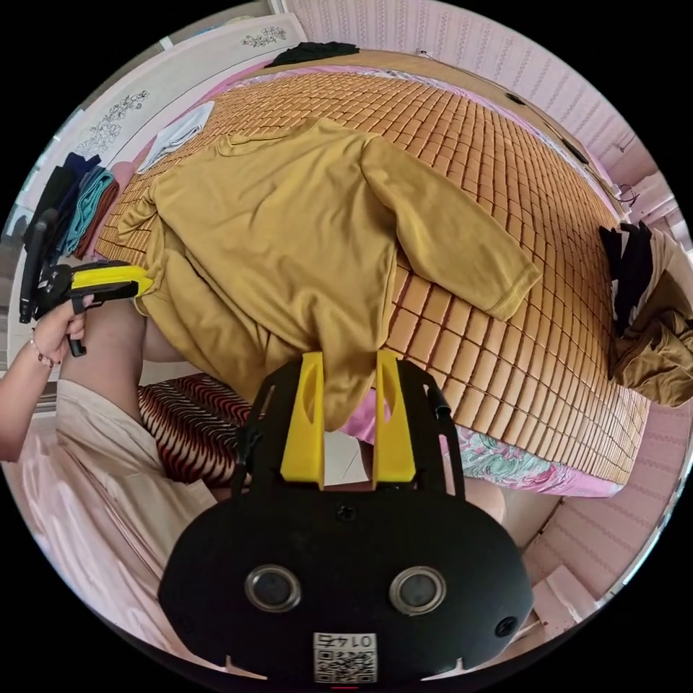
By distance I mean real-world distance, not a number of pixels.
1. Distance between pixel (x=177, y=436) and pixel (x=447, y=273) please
39.2 centimetres
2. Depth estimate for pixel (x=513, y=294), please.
17.9 centimetres
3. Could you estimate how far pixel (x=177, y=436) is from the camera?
20.6 centimetres
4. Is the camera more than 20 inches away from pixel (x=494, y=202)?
no
